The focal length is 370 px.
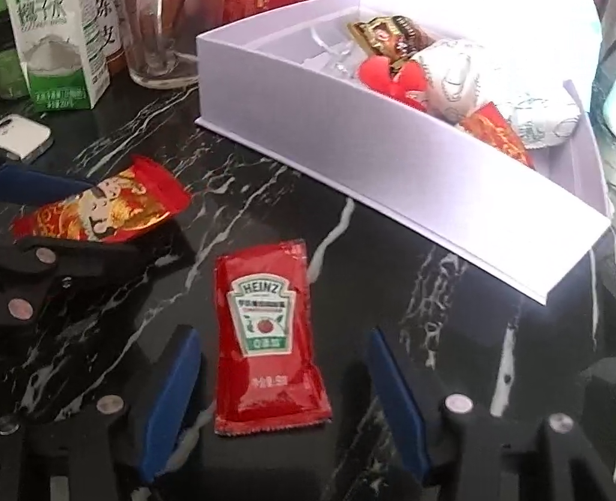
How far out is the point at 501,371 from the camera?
13.5 centimetres

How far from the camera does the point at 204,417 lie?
11.3 centimetres

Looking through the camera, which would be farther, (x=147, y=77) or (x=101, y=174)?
(x=147, y=77)

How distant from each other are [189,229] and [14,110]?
216mm

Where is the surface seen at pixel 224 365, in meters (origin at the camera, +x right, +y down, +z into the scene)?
(-0.028, 0.040, 0.121)

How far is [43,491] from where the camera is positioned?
0.050 m

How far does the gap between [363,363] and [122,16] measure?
254 mm

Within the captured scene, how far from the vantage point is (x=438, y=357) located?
138 mm

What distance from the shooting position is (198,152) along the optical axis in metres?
0.196

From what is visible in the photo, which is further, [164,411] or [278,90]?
[278,90]

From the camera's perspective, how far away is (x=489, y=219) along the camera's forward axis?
0.494 ft

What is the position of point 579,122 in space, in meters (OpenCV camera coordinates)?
(0.192, -0.086, 0.195)

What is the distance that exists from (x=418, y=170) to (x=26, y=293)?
155mm

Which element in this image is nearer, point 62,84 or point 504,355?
point 504,355

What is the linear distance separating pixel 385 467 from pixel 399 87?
0.663 feet

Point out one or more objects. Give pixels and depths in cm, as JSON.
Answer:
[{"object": "red Heinz ketchup packet", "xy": [266, 336], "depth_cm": 12.6}]

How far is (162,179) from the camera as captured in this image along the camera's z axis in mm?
154

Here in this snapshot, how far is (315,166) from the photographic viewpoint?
0.615 feet
